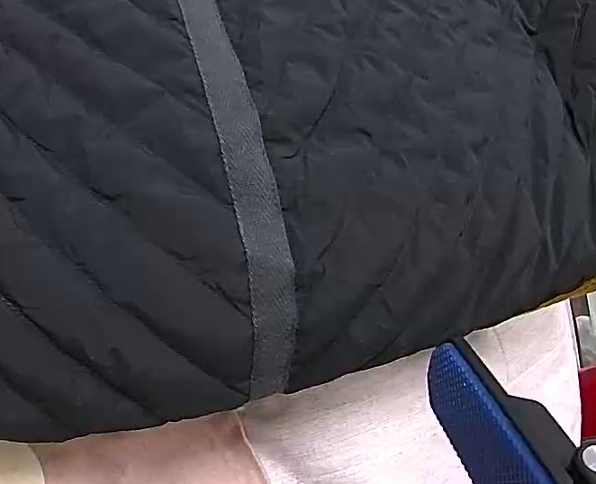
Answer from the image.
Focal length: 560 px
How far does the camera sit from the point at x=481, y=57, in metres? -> 0.223 metres
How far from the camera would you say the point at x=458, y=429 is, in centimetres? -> 10.7 centimetres
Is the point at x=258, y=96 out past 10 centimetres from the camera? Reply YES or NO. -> YES
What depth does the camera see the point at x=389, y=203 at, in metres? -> 0.187 metres
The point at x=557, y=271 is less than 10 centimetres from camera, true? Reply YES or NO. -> NO
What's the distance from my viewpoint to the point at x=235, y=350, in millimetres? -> 169 millimetres
